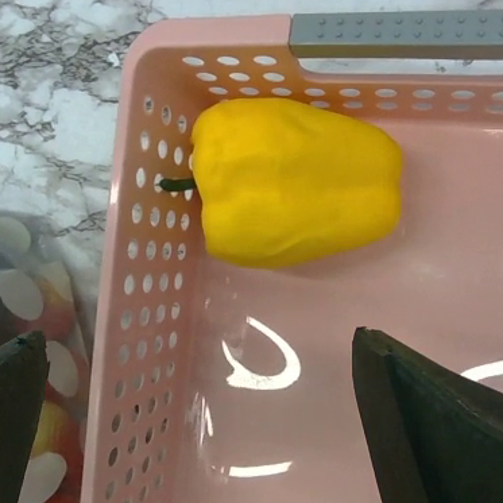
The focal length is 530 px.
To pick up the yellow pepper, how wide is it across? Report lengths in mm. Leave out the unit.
66
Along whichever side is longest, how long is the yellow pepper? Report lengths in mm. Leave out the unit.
100
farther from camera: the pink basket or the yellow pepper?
pink basket
